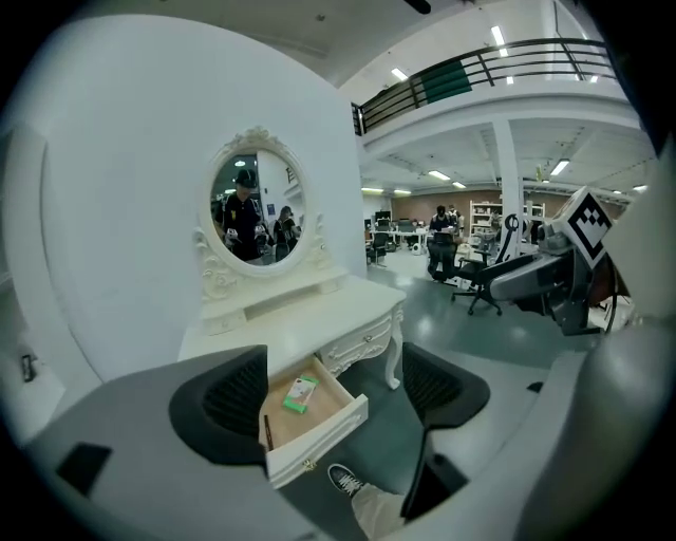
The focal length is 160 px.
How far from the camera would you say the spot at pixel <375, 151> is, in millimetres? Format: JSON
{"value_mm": 2786}

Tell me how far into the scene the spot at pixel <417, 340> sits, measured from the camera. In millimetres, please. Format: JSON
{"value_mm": 1411}

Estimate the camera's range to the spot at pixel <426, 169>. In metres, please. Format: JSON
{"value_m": 3.85}

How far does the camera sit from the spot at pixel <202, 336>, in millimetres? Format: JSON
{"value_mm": 526}

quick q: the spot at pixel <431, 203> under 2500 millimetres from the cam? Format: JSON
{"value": false}

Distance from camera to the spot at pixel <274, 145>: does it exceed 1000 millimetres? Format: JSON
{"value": false}

